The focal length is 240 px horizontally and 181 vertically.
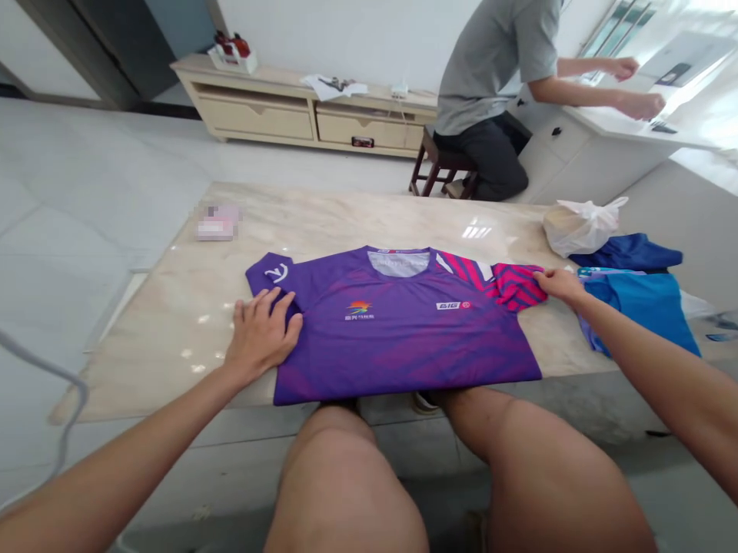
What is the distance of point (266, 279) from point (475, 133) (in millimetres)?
1085

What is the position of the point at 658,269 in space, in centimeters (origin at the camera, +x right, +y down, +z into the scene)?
(81.3, -2.8, 55.6)

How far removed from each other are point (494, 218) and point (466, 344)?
54.5 centimetres

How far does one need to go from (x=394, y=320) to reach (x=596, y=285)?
18.62 inches

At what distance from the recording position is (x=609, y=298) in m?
0.448

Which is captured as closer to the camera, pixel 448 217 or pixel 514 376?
pixel 514 376

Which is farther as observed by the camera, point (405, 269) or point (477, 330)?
point (405, 269)

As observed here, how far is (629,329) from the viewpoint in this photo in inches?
11.01

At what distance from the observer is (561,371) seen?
16.04 inches

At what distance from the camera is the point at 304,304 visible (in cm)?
48.9

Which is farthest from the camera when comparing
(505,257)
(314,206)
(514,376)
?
(314,206)

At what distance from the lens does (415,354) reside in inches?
16.73

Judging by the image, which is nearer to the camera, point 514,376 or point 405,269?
point 514,376

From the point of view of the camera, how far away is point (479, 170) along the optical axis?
1015 mm

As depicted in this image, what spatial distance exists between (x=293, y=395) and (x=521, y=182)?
1244mm

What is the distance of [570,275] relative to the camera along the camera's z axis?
445mm

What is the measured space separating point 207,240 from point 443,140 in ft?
3.433

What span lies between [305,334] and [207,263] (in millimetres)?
296

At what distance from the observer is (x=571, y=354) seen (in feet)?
1.421

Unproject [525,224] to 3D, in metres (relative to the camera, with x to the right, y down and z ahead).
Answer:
(0.502, -0.224, 0.704)

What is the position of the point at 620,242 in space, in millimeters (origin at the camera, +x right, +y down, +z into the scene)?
(738, -135, 599)

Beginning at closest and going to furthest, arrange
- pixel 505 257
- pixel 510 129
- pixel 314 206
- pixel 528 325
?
pixel 528 325 → pixel 505 257 → pixel 314 206 → pixel 510 129

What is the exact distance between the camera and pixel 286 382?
0.398 m
